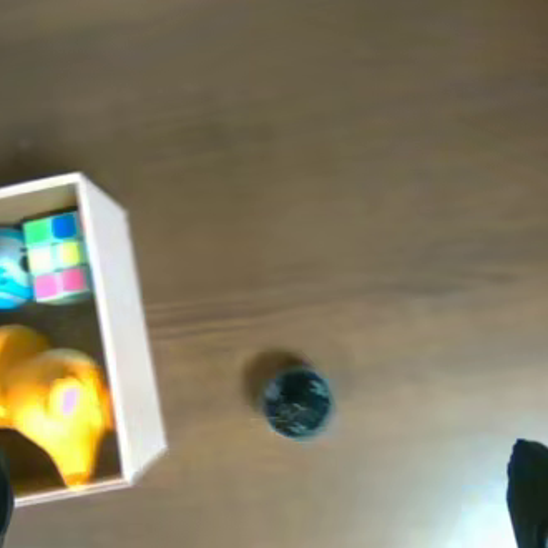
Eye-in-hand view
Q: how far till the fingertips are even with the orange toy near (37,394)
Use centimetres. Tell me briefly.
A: 18.1 centimeters in the pointing direction.
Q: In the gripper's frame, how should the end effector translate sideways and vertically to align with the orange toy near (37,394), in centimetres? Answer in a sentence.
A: It's 12.1 centimeters to the left and 11.9 centimeters down in the gripper's frame.
